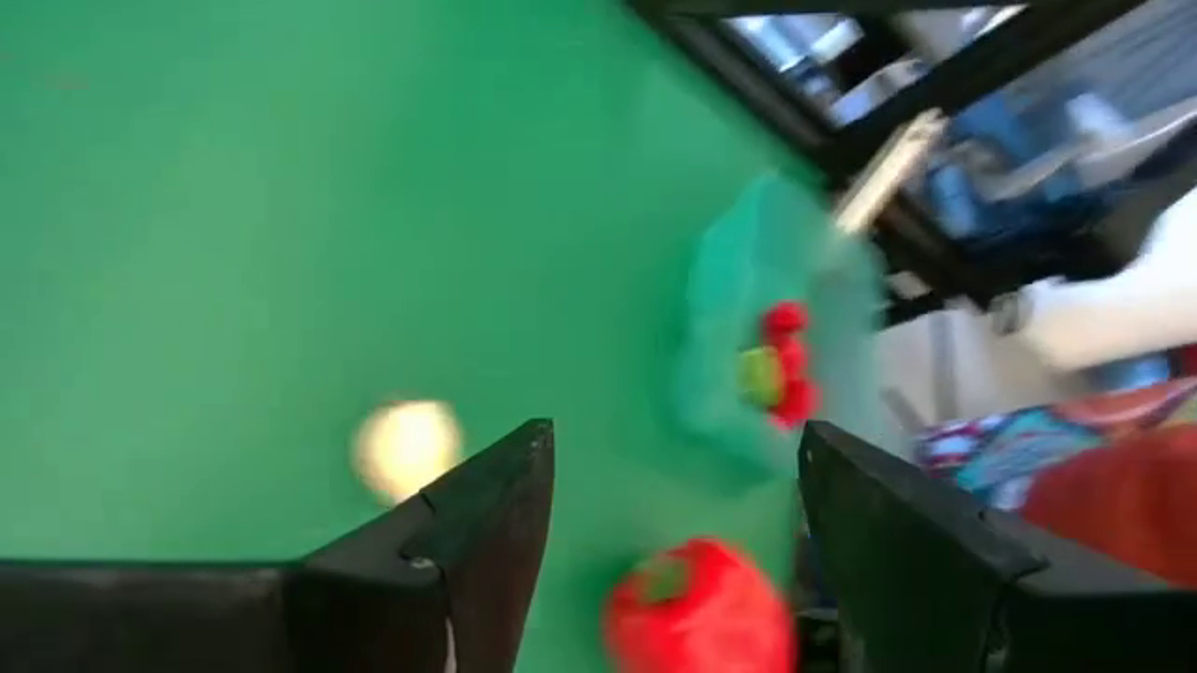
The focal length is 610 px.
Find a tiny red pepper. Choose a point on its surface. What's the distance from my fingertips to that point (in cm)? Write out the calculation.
Where the fingertips would meet: pixel (659, 448), depth ≈ 11.0 cm
Tiny red pepper: pixel (696, 619), depth ≈ 27.6 cm
Ahead = object depth − fingertip depth = 27.6 − 11.0 = 16.6 cm
Right of the fingertips ≈ 3.3 cm
Down from the fingertips ≈ 10.8 cm
Straight-line distance = √(ahead² + right² + down²) = √(16.6² + 3.3² + 10.8²) = 20.1 cm
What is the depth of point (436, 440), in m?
0.263
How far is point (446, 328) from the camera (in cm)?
31.8
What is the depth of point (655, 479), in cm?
36.9
